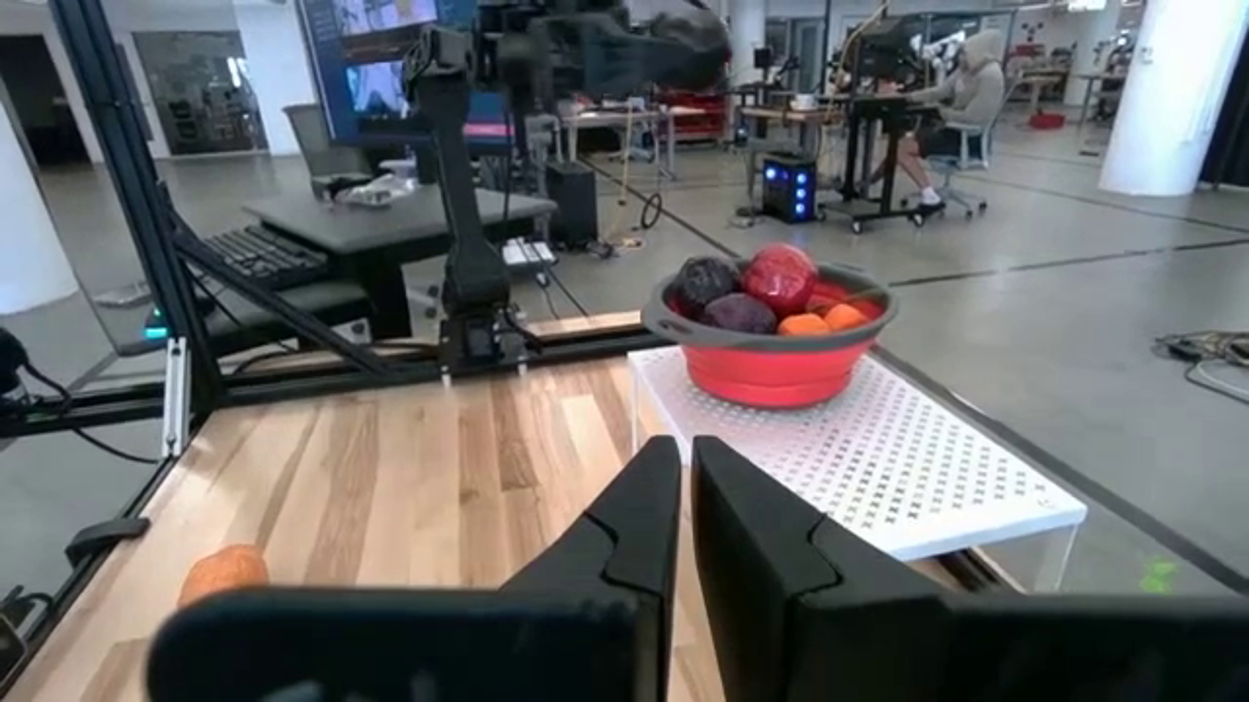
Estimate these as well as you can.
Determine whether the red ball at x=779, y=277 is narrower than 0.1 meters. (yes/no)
yes

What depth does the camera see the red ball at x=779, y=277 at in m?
0.513

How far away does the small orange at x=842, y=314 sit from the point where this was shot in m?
0.501

